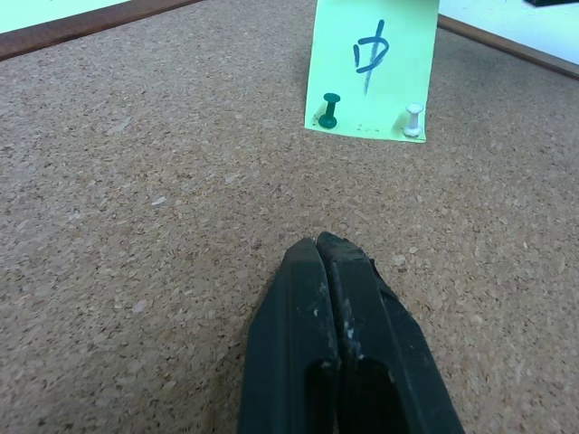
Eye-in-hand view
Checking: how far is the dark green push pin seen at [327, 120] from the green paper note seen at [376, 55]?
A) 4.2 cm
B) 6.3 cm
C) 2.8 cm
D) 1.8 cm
A
